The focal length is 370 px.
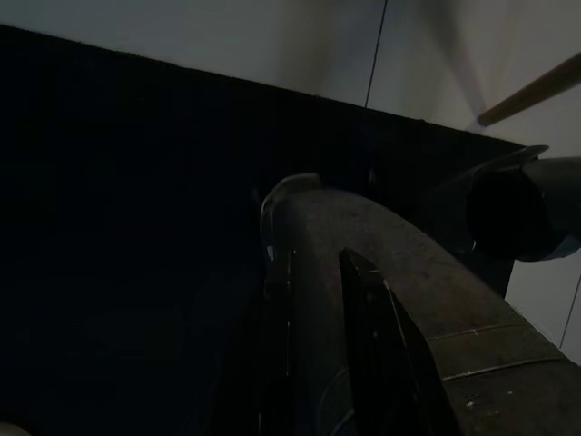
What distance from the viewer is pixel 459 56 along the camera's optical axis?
1.951ft

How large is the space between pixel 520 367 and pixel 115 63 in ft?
1.749

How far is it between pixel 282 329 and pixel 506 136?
27.02 inches

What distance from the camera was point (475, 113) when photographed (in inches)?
24.26

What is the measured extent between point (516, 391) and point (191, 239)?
469mm

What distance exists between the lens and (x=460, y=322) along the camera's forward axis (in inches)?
4.56

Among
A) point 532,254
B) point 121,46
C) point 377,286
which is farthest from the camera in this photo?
point 121,46

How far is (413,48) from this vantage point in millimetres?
575

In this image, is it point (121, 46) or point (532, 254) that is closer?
point (532, 254)

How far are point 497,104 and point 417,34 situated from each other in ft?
0.562

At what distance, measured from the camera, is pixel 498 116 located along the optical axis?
60.2 centimetres

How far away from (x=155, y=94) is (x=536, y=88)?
1.661 ft

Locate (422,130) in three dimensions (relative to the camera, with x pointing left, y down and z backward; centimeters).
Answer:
(-20.6, -13.9, -59.0)

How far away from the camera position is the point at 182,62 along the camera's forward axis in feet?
1.627

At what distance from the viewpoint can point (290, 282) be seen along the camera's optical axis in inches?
3.58

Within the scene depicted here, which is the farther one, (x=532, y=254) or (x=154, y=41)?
(x=154, y=41)

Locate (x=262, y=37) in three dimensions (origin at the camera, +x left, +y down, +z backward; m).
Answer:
(0.042, -0.251, -0.516)

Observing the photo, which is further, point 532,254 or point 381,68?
point 381,68

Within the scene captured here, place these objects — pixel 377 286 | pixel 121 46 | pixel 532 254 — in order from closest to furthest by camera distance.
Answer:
pixel 377 286 < pixel 532 254 < pixel 121 46

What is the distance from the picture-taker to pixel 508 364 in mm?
104

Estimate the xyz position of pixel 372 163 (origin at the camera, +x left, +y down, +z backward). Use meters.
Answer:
(-0.123, -0.084, -0.575)

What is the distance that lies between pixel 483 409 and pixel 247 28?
53.1cm

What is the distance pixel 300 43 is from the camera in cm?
52.9
